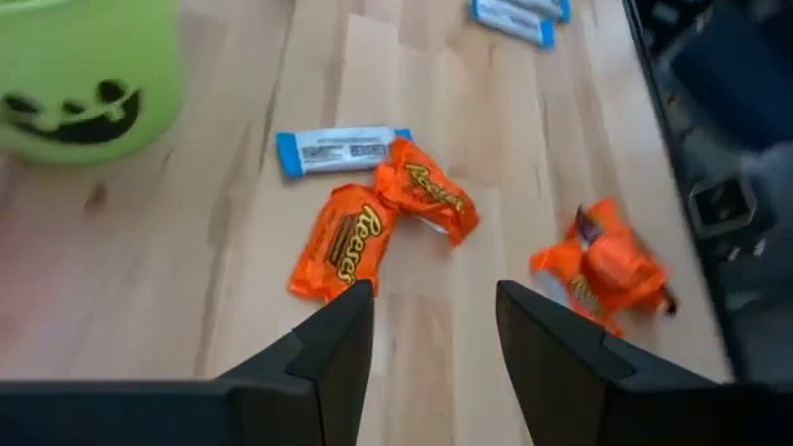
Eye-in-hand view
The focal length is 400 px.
If a detector's box for the orange candy @ 414,185 landed squarely on the green cup, is the box displaced to the right or left of where it belongs?
Answer:
left
Gripper shoves the green cup sideways, camera view: which way does it go, right or left?
Answer:
left
Cropping slivers off the image's upper edge, which object is lost sooner, the green cup or the orange candy @ 414,185?
Answer:
the green cup
If a level laser beam moves downward across the image from its top, which of the green cup or the orange candy @ 414,185 does it cross first?
Answer:
the green cup
